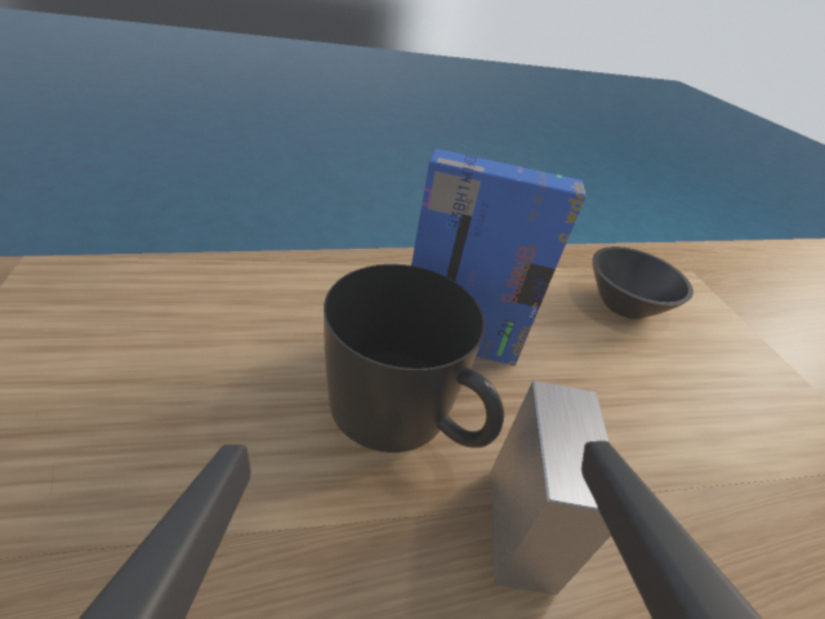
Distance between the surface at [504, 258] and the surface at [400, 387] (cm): 11.9 centimetres
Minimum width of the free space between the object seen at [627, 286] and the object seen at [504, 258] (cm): 10.0 centimetres
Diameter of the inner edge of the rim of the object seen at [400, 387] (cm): 9.0 centimetres
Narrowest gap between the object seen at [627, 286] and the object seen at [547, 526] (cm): 18.8 centimetres
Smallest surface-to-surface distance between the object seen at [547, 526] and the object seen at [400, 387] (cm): 0.5 centimetres
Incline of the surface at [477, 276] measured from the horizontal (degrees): 90 deg
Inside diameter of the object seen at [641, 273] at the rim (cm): 8.3 centimetres
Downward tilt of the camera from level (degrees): 39 deg
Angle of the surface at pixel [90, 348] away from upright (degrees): 90 deg
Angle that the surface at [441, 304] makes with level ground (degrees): 87 deg
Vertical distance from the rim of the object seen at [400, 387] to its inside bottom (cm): 7.5 centimetres
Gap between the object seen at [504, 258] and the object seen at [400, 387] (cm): 1.6 centimetres
